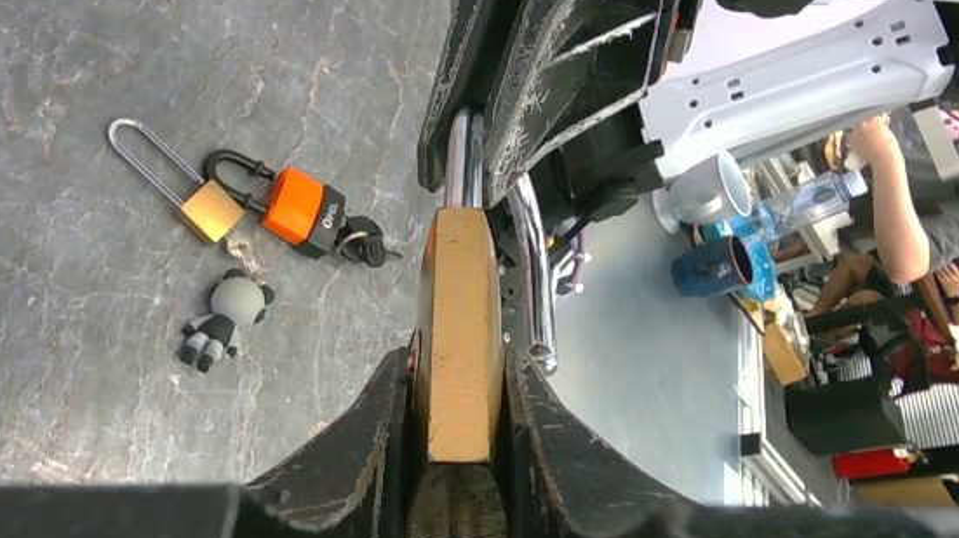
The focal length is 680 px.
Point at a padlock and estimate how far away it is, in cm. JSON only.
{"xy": [209, 213], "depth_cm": 36.9}
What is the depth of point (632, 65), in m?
0.200
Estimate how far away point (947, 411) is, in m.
3.522
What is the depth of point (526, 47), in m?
0.158
